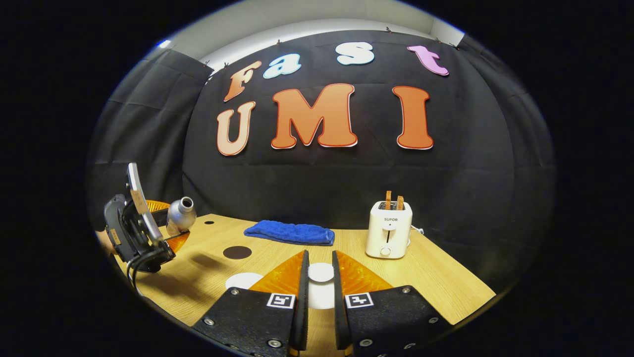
What's the range from the camera to the spot at column 314, row 180? (in cm) Tell me briefly.
Somewhere near 63.6 cm.
What's the range from the camera to the spot at column 294, row 284? (in cm) Tell me briefly.
Somewhere near 8.8 cm.
What's the range from the camera to the spot at column 345, row 297? (in cm) Tell me briefly.
Somewhere near 6.8 cm.
What's the range from the camera to the spot at column 440, row 254? (in cm) Tell me briefly.
Somewhere near 32.2 cm.
What's the range from the camera to the spot at column 239, row 181? (in cm) Tell me briefly.
Somewhere near 74.0 cm.
What's the range from the camera to the spot at column 399, row 230? (in cm) Tell me briefly.
Somewhere near 35.0 cm.
Estimate the true distance between the spot at column 440, row 254 and the spot at column 294, row 284. (in cm) Answer in a sentence.
That's roughly 47.8 cm.
